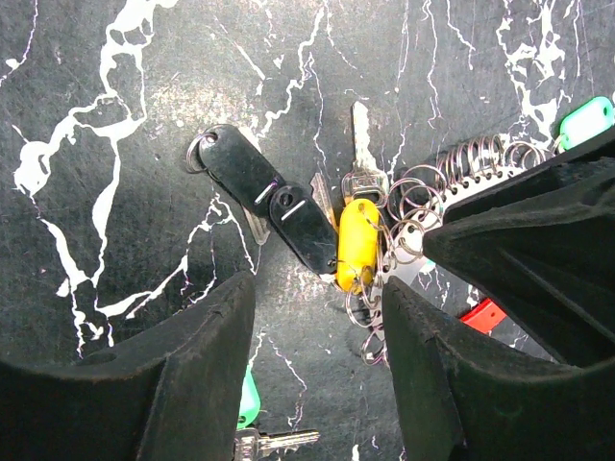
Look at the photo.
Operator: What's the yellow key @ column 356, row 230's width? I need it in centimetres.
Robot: 2 cm
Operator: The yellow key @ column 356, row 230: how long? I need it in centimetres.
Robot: 5 cm
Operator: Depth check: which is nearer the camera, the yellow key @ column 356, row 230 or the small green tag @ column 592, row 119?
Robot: The yellow key
